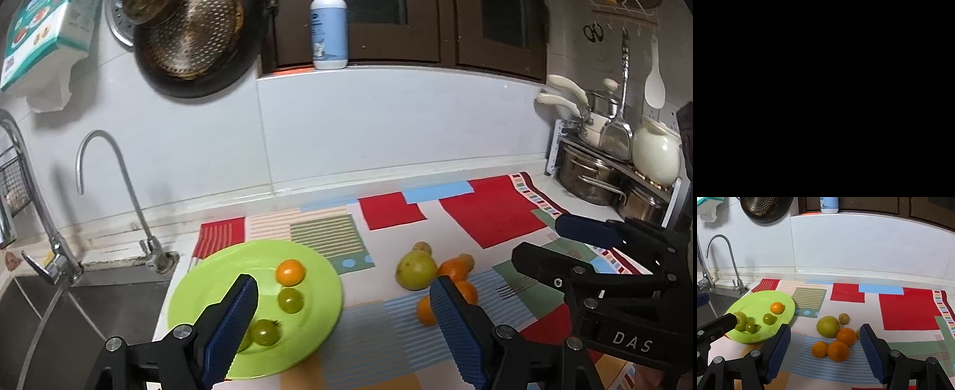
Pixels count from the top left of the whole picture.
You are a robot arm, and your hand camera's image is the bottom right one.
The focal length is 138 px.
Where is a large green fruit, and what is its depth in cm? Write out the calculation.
Pixel: (828, 326)
Endpoints: (822, 336), (834, 316)
Span in the image = √((834 - 822)² + (336 - 316)²) = 23 px
Physical span ≈ 5.0 cm
Depth = focal length · physical span / span in the image = 138 · 5.0 / 23 = 30.0 cm
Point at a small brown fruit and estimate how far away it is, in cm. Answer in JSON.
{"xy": [844, 318], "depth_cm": 32.3}
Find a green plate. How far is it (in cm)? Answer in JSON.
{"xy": [751, 300], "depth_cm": 40.8}
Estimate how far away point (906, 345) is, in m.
0.255
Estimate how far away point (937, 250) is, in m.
0.357
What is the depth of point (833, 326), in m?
0.276
